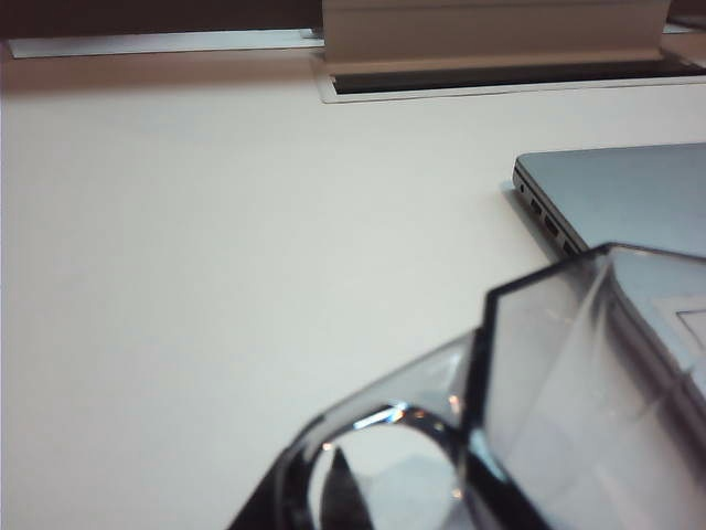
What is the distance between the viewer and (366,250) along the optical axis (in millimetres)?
266

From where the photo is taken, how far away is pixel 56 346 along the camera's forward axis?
0.212 meters

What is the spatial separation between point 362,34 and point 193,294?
0.360m

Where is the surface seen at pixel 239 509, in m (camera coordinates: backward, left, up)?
(-0.161, 0.039, -0.078)

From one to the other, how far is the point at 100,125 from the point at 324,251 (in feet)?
0.765

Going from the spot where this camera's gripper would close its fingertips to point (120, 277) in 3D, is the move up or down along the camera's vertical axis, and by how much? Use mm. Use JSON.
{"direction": "up", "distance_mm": 32}

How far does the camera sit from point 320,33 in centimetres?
51.7

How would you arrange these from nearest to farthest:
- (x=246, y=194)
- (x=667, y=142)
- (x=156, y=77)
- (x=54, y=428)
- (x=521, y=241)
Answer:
(x=54, y=428) < (x=521, y=241) < (x=246, y=194) < (x=667, y=142) < (x=156, y=77)

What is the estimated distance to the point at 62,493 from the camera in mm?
163

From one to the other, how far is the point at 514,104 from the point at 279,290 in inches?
11.49

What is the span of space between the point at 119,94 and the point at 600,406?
429mm

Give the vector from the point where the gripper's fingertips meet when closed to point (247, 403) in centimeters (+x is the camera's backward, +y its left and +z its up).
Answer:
(-9.6, 3.4, -1.4)

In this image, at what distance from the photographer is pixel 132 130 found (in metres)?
0.374

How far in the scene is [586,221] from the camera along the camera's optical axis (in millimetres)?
252

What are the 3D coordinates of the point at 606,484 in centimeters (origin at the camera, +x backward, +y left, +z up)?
(-17.4, -8.4, -7.5)

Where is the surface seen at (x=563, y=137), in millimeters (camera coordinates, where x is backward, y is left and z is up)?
(-377, -150, 96)

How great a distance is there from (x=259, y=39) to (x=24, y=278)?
0.363 meters

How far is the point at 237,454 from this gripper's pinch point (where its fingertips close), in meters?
0.091

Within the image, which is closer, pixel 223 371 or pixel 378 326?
pixel 223 371

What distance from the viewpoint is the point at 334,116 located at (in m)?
0.402

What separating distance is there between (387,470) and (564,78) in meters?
0.434

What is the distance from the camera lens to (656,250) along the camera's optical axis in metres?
0.236

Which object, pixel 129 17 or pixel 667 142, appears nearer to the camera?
pixel 667 142

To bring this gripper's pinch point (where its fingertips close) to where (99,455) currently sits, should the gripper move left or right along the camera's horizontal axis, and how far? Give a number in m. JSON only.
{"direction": "left", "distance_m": 0.081}

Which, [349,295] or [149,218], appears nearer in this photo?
[349,295]

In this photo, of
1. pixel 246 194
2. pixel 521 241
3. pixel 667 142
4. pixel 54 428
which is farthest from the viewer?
pixel 667 142

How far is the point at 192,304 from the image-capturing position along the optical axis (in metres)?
0.232
